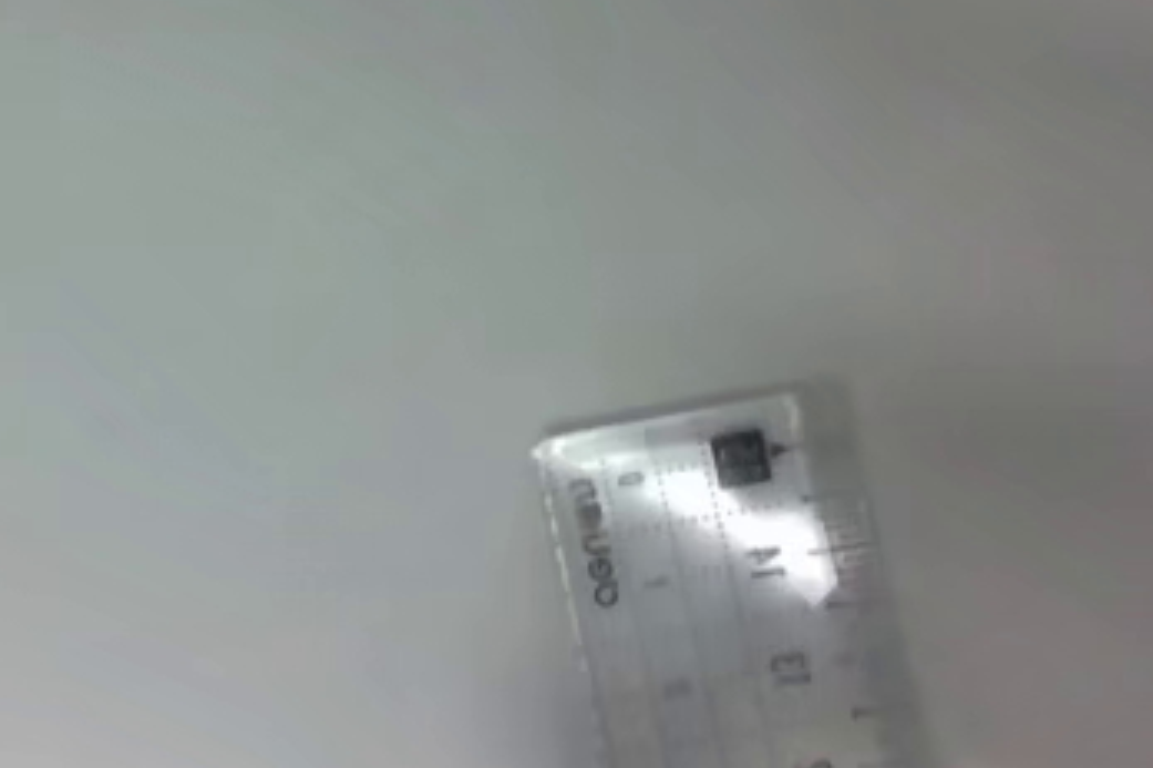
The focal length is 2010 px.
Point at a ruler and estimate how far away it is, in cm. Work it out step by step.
Position in the image: (772, 693)
Opposite edges: (608, 741), (907, 679)
Apparent size = √((907 − 608)² + (741 − 679)²) = 305 px
Actual size ≈ 2.9 cm
Distance = focal length × actual size / apparent size = 2010 × 2.9 / 305 = 19.1 cm
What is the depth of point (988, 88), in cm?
19.1
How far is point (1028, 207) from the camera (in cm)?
19.0
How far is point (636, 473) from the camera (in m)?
0.20
